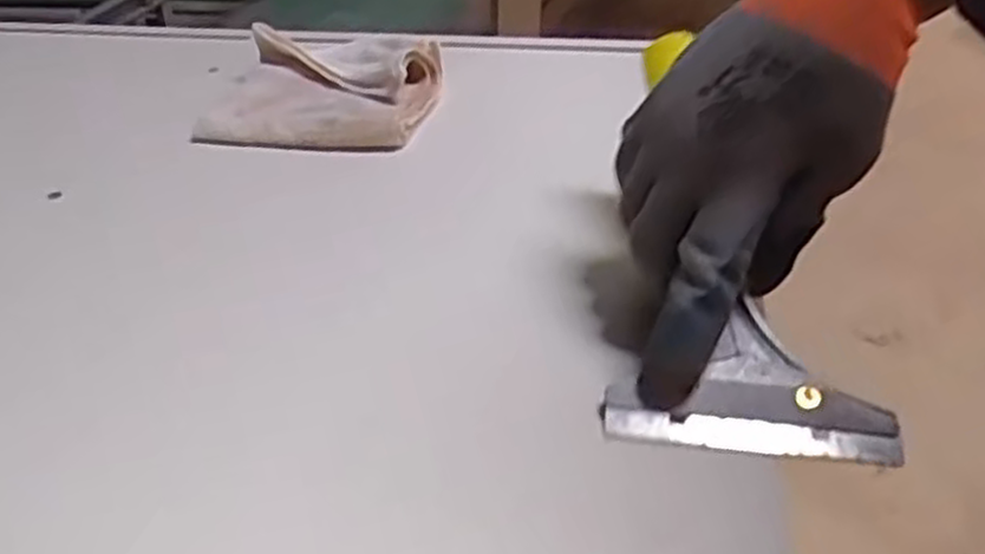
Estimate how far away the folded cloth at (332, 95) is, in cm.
59.1
